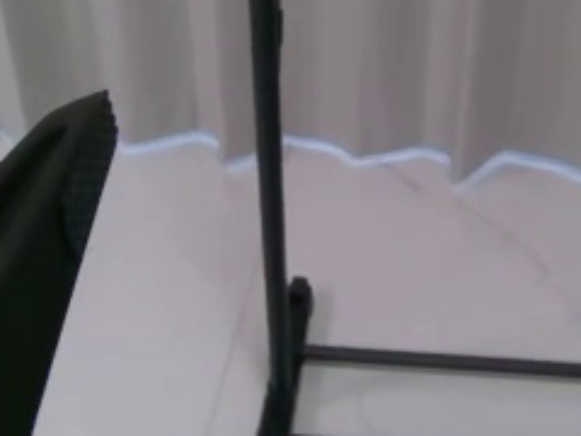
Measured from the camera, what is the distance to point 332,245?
123.6cm

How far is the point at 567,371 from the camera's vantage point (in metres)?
1.004

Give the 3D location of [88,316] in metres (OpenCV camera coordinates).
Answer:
(-0.272, 0.131, 1.115)

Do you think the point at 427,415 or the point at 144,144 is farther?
the point at 144,144

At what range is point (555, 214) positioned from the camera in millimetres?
1300

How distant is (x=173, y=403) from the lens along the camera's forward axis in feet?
3.266

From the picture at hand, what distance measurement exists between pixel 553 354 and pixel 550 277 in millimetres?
161

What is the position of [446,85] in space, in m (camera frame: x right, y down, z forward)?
(0.271, -0.227, 1.331)

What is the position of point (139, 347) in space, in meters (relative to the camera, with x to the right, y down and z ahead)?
(-0.194, 0.167, 1.072)

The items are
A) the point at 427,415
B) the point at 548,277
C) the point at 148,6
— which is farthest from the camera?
the point at 148,6

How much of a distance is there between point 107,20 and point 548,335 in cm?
87.8

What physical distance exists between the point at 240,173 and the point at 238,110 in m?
0.113

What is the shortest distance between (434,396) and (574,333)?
23.6 centimetres

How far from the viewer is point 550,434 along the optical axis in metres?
0.943

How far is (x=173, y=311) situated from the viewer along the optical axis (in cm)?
112.4

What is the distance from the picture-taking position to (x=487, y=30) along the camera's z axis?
1251 millimetres

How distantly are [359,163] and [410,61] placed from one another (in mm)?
209

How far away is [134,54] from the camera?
1.384 m

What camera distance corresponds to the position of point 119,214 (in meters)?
1.301

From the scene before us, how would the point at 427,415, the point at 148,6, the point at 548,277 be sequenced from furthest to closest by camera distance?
the point at 148,6, the point at 548,277, the point at 427,415

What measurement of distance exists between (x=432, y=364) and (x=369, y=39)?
565 mm

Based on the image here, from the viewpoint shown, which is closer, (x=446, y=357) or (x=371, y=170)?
(x=446, y=357)

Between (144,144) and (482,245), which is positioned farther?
(144,144)
